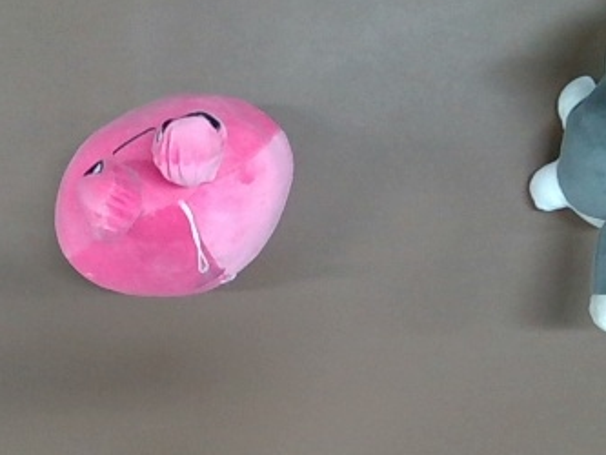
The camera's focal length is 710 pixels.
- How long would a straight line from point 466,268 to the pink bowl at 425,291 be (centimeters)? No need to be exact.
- This photo doesn't show any pink bowl.
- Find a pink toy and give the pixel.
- 175,192
